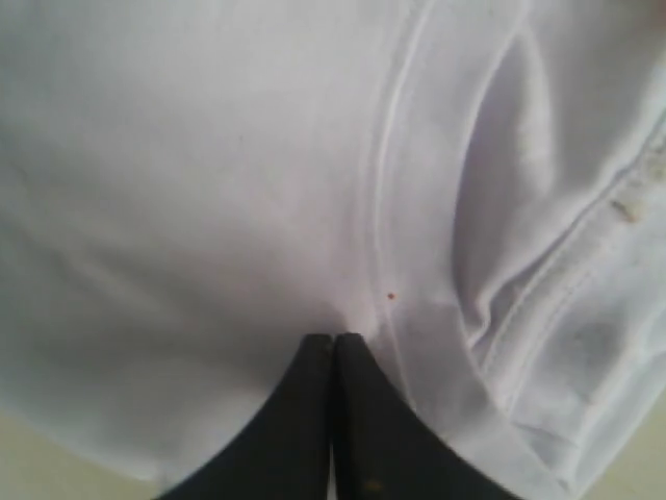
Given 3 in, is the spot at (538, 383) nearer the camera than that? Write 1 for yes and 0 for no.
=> 0
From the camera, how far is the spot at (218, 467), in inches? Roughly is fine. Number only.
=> 3
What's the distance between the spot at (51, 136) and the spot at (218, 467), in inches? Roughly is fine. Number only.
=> 3
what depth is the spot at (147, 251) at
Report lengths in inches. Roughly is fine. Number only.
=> 5
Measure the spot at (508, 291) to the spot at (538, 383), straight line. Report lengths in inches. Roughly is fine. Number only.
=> 1
